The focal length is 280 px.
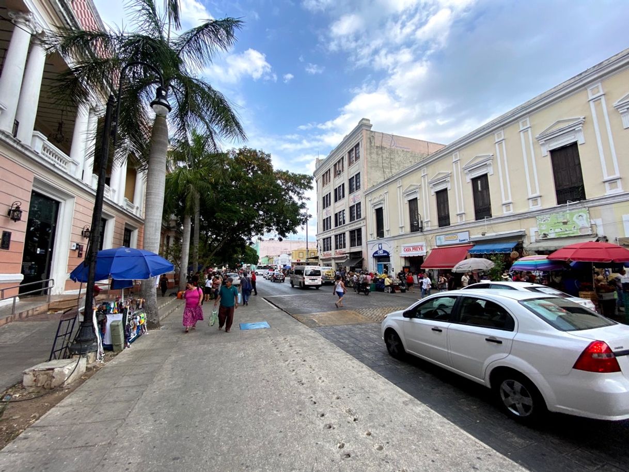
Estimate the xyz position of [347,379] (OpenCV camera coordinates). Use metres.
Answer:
(0.52, 2.29, 4.50)

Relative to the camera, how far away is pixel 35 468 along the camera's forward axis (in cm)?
253

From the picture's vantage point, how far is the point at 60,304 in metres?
9.70

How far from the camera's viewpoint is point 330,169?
40.2 m

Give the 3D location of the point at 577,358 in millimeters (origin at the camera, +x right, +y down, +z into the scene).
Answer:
(2650, 1233, 2838)

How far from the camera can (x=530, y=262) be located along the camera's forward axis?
10656mm

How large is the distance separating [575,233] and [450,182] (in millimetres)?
8243

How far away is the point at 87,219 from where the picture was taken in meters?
13.2

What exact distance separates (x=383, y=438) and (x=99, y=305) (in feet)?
21.9

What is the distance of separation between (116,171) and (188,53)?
10682 mm

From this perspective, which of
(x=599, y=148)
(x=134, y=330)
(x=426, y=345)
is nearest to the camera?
(x=426, y=345)

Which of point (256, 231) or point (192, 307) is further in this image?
point (256, 231)

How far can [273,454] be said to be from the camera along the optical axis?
270cm

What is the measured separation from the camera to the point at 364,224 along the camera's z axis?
30.4m

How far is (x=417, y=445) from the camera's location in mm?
2830

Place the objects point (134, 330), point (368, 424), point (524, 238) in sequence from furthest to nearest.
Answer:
point (524, 238)
point (134, 330)
point (368, 424)

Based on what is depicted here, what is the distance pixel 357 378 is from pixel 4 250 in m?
10.9

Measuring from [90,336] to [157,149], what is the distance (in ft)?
20.0

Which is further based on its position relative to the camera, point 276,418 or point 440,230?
point 440,230

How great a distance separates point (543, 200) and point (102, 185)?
18159 millimetres

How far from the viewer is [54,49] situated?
25.8ft

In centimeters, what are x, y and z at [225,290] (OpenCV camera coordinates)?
(-258, 158, 815)

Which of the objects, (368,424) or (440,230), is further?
(440,230)
